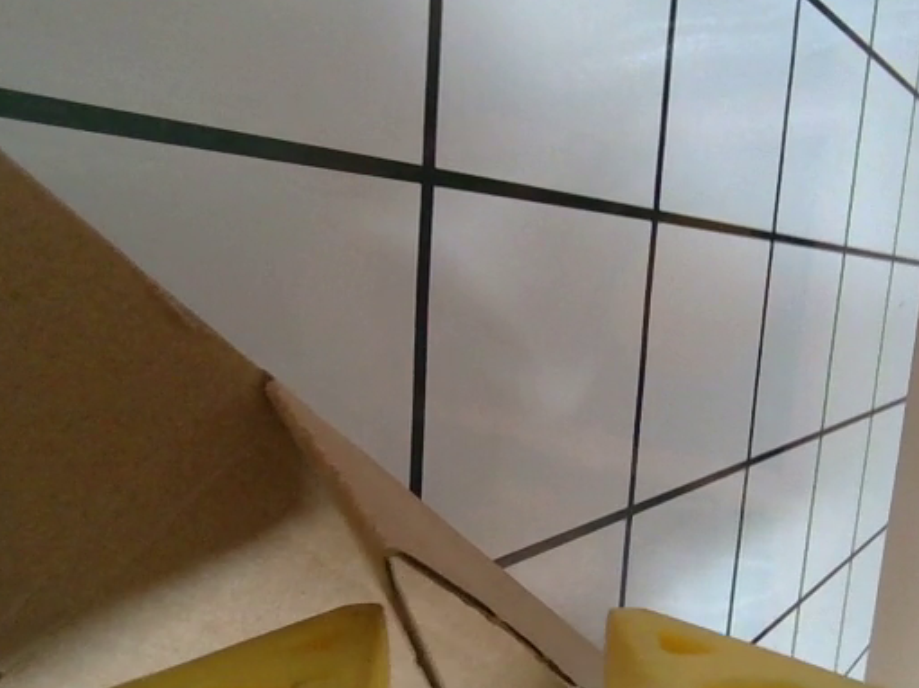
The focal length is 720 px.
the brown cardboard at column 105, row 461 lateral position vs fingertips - left: 5.5 centimetres
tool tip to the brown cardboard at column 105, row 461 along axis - 1.5 centimetres
